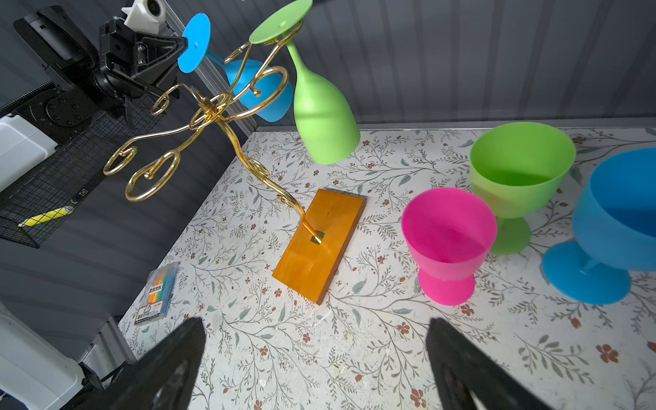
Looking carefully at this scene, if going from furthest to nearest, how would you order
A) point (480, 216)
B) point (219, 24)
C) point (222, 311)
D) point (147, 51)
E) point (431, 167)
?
1. point (219, 24)
2. point (222, 311)
3. point (431, 167)
4. point (147, 51)
5. point (480, 216)

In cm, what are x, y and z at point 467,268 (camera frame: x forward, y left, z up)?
(22.0, -14.6, -6.2)

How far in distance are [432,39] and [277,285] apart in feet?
1.743

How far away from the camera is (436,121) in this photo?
54.7 cm

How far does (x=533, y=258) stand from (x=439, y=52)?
1.173 ft

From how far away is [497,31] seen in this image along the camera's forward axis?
1.200 feet

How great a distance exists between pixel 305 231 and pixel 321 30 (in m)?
0.409

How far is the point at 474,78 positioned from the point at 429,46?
0.336 ft

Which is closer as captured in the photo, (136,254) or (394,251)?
(394,251)

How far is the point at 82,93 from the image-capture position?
33.2 cm

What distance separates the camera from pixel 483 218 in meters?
0.236

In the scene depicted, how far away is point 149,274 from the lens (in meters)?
0.741

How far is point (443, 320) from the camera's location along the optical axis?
0.089 meters

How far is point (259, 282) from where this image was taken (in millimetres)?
503

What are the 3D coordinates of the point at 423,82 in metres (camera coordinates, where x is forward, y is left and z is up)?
(0.487, -0.229, 0.234)

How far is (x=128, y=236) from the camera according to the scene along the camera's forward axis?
26.86 inches

